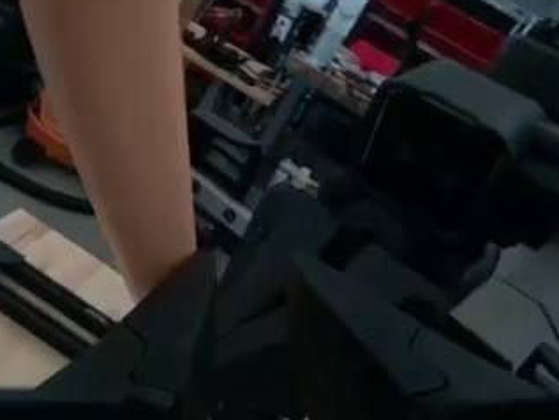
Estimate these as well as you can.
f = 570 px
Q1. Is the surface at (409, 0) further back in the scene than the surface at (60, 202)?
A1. yes

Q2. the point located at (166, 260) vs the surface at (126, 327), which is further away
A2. Probably the point located at (166, 260).

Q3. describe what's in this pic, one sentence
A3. A wrist or gripper camera view of a cluttered workshop, with dark gripper fingers at the bottom, a smooth tan column-like object on the left, a bulky black device on the right and red items in the background.

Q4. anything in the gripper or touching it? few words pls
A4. Nothing clearly held; can't confirm contact

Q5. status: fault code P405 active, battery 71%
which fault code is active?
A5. The active fault code is P405.

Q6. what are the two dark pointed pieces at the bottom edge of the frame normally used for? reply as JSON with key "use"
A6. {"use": "gripping and holding objects"}

